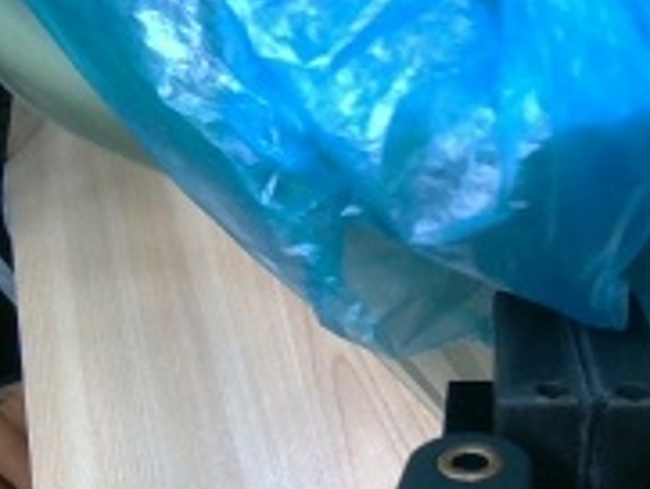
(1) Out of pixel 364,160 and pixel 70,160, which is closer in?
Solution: Pixel 364,160.
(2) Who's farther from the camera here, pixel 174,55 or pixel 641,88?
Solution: Pixel 174,55.
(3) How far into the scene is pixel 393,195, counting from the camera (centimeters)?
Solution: 8.7 centimeters.
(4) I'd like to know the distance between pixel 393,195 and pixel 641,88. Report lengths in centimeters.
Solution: 2.9 centimeters.
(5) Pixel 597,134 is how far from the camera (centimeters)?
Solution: 7.6 centimeters.
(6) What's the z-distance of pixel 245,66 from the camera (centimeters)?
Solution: 9.5 centimeters.
